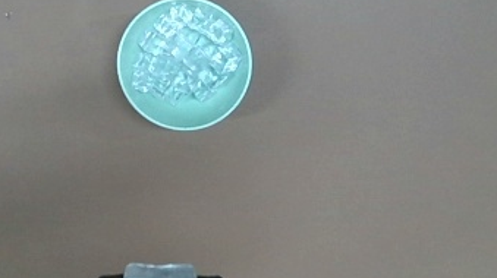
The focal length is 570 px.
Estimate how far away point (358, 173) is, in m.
0.63
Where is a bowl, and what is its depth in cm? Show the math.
Position in the image: (191, 113)
Edge pixels: (118, 63), (251, 63)
Apparent span = 251 − 118 = 133 px
True span ≈ 13.4 cm
Distance from the camera = focal length × true span / apparent span = 570 × 13.4 / 133 = 57.4 cm
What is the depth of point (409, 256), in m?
0.65
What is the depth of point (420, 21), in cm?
59.3
